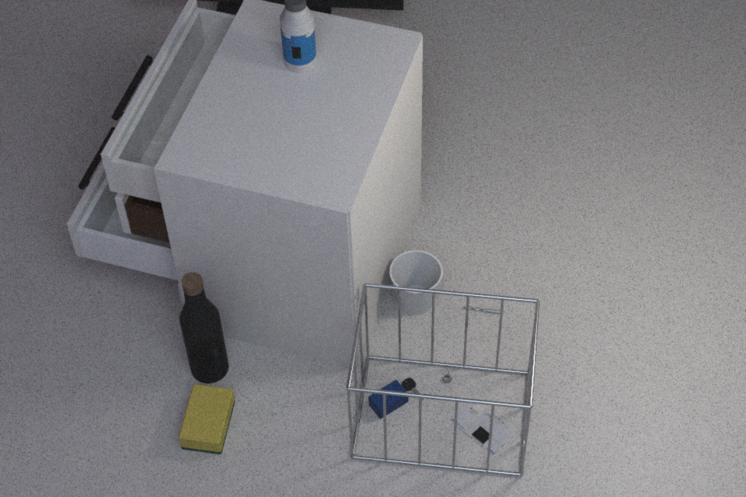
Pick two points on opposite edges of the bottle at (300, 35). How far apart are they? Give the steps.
True size ≈ 4.6 cm
Endpoints: (281, 37), (314, 34)
Size in pixels = √((314 - 281)² + (37 - 34)²) = 33 px
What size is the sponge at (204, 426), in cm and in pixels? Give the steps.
True size ≈ 10.2 cm
Endpoints: (198, 451), (214, 386)
Size in pixels = √((214 - 198)² + (451 - 386)²) = 67 px
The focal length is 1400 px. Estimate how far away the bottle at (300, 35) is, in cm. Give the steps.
Distance from the camera = focal length · true size / size in pixels = 1400 · 4.6 / 33 = 195.2 cm
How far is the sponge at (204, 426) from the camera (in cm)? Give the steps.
Distance from the camera = focal length · true size / size in pixels = 1400 · 10.2 / 67 = 213.1 cm
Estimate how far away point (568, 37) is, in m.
2.633
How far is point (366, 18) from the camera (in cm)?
267.5
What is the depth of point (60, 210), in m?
2.401
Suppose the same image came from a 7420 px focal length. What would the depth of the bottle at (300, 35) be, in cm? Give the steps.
Distance from the camera = focal length · true size / size in pixels = 7420 · 4.6 / 33 = 1034.3 cm
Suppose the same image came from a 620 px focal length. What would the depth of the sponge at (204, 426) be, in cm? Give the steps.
Distance from the camera = focal length · true size / size in pixels = 620 · 10.2 / 67 = 94.4 cm
